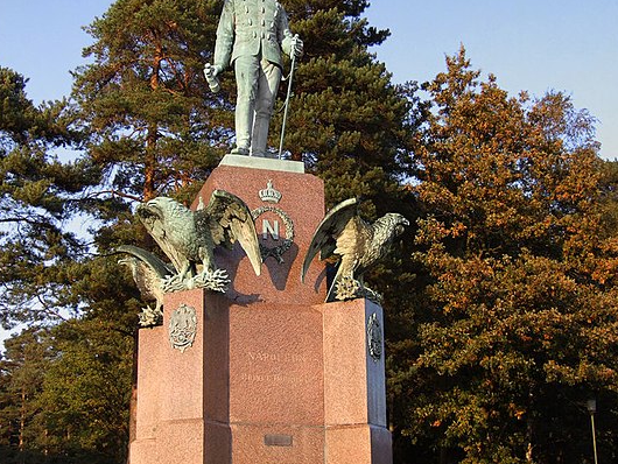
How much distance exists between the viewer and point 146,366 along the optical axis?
43.2 feet

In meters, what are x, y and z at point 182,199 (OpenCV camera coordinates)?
(-3.20, -0.81, 25.21)

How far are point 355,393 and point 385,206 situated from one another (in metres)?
15.5

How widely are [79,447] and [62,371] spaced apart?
12.0 feet

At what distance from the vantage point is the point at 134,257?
13.8 meters

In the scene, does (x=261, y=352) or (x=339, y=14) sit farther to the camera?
(x=339, y=14)

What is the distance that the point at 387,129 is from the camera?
27835mm

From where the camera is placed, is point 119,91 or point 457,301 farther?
point 119,91

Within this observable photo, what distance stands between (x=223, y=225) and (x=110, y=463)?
105 feet

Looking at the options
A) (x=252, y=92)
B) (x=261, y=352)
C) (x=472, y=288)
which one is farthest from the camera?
(x=472, y=288)

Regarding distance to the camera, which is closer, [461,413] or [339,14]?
[461,413]

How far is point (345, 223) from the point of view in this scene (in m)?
13.4

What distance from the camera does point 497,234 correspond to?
87.3ft

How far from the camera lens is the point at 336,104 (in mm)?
26508

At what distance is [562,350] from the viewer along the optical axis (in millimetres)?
23208

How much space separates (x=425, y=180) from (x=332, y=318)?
15.6 meters

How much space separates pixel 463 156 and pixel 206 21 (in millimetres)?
9074

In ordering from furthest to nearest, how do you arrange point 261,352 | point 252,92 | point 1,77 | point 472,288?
point 1,77 → point 472,288 → point 252,92 → point 261,352

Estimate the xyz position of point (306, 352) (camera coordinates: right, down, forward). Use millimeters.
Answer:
(-37, 1530, 12550)

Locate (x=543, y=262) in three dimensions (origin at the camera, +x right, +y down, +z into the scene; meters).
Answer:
(5.60, 0.74, 23.55)

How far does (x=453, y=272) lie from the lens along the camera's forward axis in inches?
960

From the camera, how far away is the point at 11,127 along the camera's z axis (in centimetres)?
2775

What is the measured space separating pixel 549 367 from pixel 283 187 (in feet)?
37.3
